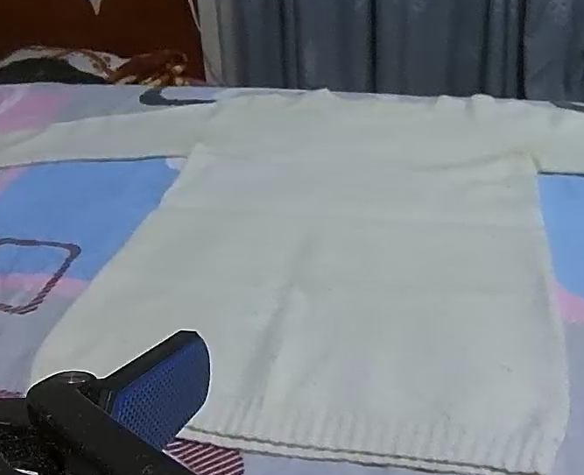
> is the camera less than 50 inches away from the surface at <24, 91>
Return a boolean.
true
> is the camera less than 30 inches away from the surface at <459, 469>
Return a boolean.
true
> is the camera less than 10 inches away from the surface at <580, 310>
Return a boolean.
false
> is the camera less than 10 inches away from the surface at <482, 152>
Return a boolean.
false
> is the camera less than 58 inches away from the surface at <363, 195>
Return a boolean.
true
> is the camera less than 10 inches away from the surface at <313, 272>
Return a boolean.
false
